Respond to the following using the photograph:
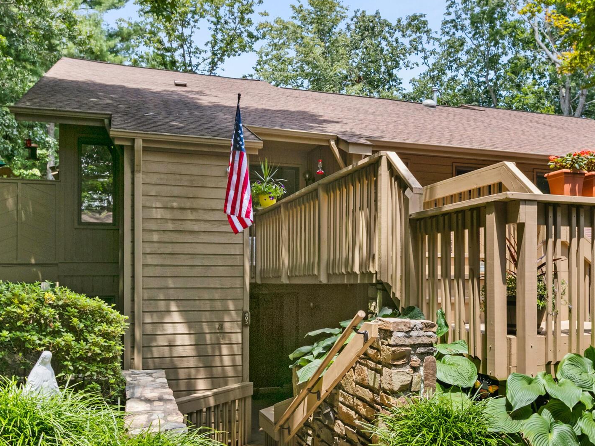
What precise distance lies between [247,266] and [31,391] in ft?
17.9

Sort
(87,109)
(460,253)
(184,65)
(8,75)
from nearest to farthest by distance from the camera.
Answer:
1. (460,253)
2. (87,109)
3. (8,75)
4. (184,65)

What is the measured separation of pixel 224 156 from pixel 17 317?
4447 mm

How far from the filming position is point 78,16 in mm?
22012

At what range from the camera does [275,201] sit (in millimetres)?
10667

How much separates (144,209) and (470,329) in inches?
227

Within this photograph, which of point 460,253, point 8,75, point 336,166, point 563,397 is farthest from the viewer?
point 8,75

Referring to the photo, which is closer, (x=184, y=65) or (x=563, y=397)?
(x=563, y=397)

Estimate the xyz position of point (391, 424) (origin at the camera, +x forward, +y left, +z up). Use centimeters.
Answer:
(420, -67, -144)

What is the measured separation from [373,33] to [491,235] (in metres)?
28.2

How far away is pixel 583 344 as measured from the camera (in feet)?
14.1

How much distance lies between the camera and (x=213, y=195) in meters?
9.40

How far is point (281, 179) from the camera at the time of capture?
1178 centimetres

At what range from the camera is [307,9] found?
29.7m

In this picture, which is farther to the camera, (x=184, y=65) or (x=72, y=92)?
(x=184, y=65)

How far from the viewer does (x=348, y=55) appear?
29.7 metres

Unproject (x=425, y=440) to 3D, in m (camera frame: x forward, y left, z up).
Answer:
(3.97, -0.87, -1.48)

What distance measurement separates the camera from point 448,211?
4665 millimetres

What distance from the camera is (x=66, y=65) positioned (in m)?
13.2

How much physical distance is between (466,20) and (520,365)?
29379 millimetres

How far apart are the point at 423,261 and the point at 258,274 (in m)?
5.85

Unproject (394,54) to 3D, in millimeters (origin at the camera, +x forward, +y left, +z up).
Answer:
(30993, -4958, 8560)

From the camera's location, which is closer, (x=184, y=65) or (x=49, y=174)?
(x=49, y=174)
